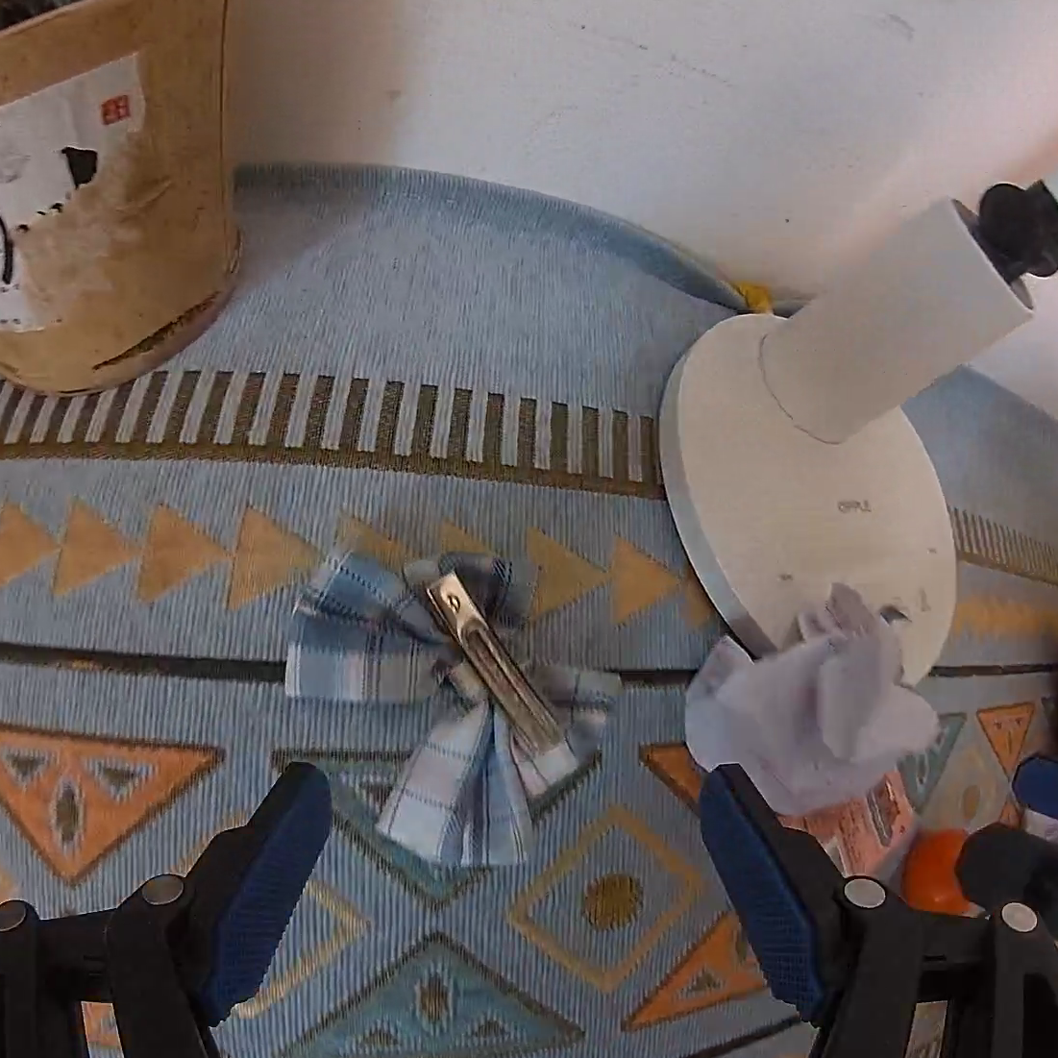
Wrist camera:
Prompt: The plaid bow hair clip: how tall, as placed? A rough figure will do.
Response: It stands 17 mm high.

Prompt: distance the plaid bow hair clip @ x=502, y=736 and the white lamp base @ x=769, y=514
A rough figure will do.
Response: Looks like 110 mm.

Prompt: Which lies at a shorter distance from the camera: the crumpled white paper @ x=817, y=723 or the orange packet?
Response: The crumpled white paper is the nearer one.

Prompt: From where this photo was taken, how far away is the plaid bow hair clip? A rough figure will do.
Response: About 138 mm.

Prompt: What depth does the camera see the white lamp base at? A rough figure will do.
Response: It's roughly 174 mm from the lens.

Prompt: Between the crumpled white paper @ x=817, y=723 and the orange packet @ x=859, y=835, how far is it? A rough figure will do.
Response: I get 68 mm.

